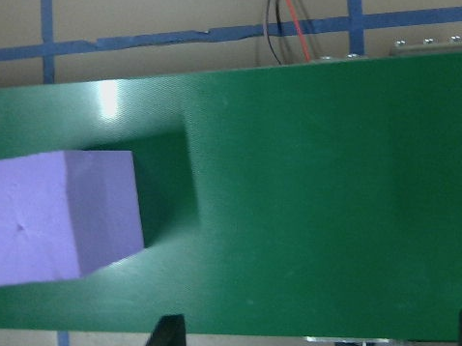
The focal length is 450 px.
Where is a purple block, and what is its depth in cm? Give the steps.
Location: (53, 219)
Edges: (47, 153), (61, 280)
Size in the image = sqrt((61 - 47)^2 + (280 - 153)^2) = 128 px
Physical size ≈ 6.2 cm
Distance from the camera = focal length * physical size / size in the image = 450 * 6.2 / 128 = 21.8 cm
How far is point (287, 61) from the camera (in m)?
0.32
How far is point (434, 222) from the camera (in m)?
0.23
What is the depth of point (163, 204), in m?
0.26
